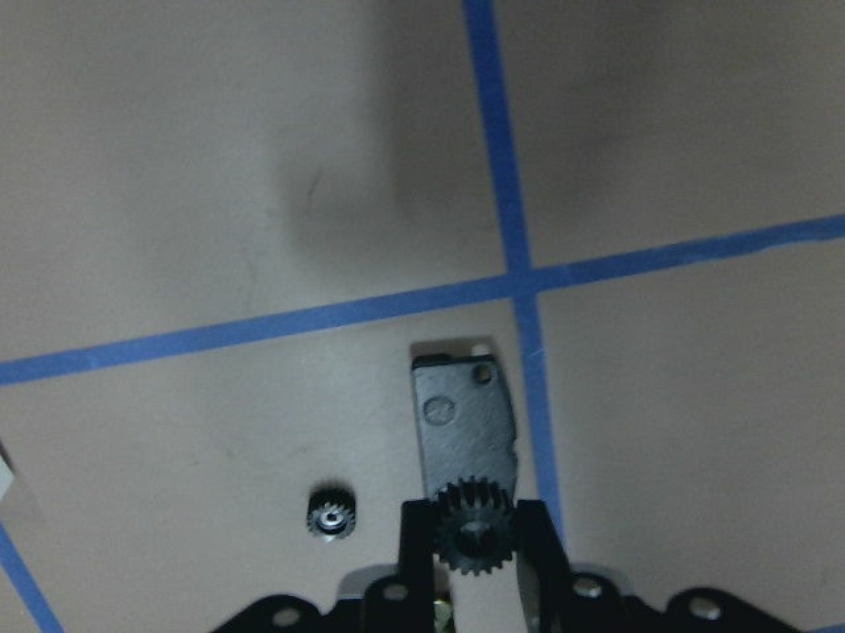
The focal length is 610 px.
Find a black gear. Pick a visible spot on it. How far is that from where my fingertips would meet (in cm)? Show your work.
Where the fingertips would meet: pixel (473, 538), depth ≈ 16.0 cm
Black gear: pixel (473, 541), depth ≈ 15.6 cm
Ahead = object depth − fingertip depth = 15.6 − 16.0 = -0.4 cm
Right of the fingertips ≈ 0.0 cm
Down from the fingertips ≈ -0.1 cm
Straight-line distance = √(ahead² + right² + down²) = √((-0.4)² + 0.0² + (-0.1)²) = 0.4 cm
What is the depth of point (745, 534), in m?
0.304
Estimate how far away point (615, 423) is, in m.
0.271
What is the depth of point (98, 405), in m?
0.245
